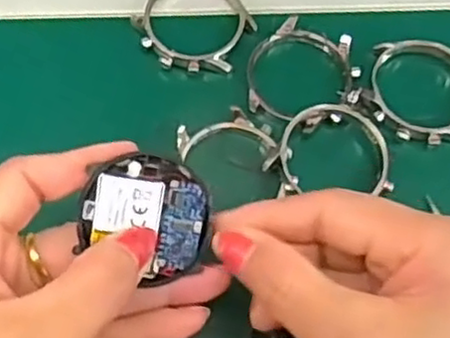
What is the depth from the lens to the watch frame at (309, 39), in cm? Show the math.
Edge pixels: (246, 69), (361, 70)
Real span parallel to the image plane ≈ 5.1 cm
Span in pixels = √((361 - 246)² + (70 - 69)²) = 115 px
Focal length ≈ 690 px
Distance from the camera = focal length × real span / span in pixels = 690 × 5.1 / 115 = 30.6 cm
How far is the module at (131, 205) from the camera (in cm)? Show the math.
Edge pixels: (77, 221), (210, 221)
Real span parallel to the image plane ≈ 4.3 cm
Span in pixels = 210 - 77 = 133 px
Distance from the camera = focal length × real span / span in pixels = 690 × 4.3 / 133 = 22.3 cm
